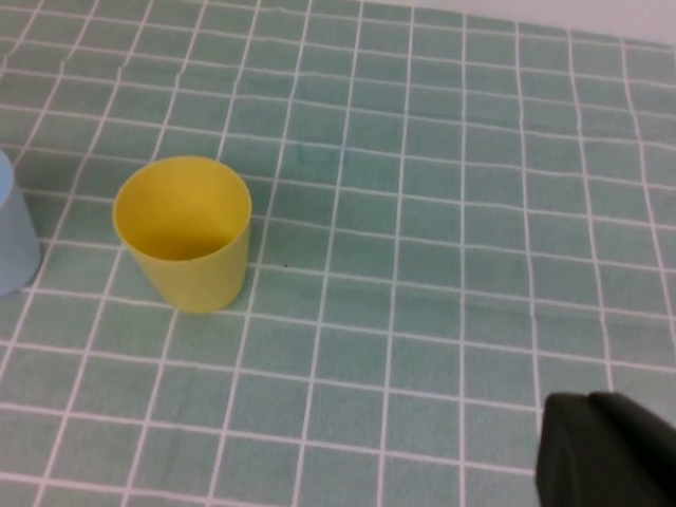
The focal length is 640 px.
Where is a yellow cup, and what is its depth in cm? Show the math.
Location: (182, 211)
Opposite edges: (182, 156), (182, 310)
Size in pixels = 310 - 156 = 154 px
True size ≈ 10.0 cm
Distance = focal length · true size / size in pixels = 640 · 10.0 / 154 = 41.6 cm
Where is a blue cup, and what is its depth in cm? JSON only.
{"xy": [19, 245], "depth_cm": 40.6}
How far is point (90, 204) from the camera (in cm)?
47.3
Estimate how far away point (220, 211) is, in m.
0.42
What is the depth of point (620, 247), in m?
0.49
